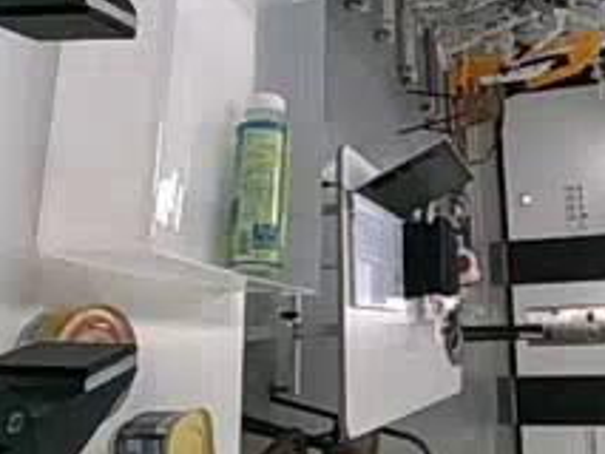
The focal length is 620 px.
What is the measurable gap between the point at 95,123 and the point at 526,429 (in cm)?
724.5

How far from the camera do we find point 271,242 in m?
0.568

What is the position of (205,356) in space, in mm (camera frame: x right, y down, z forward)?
(-78, 108, 546)

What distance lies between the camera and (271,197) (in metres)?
0.576

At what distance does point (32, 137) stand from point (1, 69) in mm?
41

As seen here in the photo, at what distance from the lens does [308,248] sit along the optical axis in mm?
605

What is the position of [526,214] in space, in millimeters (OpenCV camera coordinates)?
(2705, -148, 7124)

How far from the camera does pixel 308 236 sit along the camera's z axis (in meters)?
0.609

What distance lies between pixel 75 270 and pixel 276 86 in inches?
13.08

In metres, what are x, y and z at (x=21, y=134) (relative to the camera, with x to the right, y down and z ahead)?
(-0.159, -0.054, 0.380)

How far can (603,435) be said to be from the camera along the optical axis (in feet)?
21.394

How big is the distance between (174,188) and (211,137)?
0.081 m

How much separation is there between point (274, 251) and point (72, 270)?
0.646 feet

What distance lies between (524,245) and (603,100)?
209.4cm

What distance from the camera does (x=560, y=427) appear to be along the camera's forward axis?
6647mm

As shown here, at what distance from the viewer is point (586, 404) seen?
663.7 cm

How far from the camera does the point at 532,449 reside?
262.11 inches

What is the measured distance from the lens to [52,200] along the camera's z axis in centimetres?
38.7
